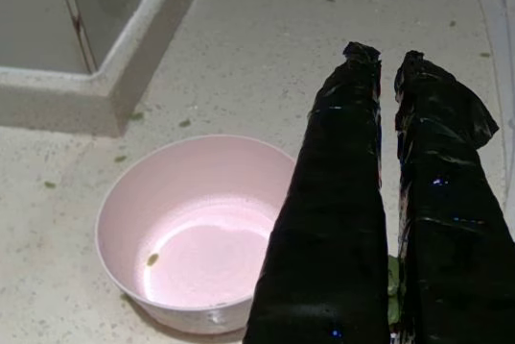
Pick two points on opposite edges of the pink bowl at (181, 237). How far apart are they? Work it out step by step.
Physical span: about 11.1 cm
Edge pixels: (156, 320), (213, 135)
Span in the image = sqrt((213 - 156)^2 + (320 - 135)^2) = 194 px
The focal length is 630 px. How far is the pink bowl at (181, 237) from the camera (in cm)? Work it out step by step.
Depth = focal length * physical span / span in the image = 630 * 11.1 / 194 = 36.0 cm
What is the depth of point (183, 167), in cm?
37.6
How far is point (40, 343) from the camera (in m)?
0.329
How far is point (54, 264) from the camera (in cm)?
36.3
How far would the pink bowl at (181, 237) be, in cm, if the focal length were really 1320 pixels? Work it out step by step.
Depth = focal length * physical span / span in the image = 1320 * 11.1 / 194 = 75.5 cm
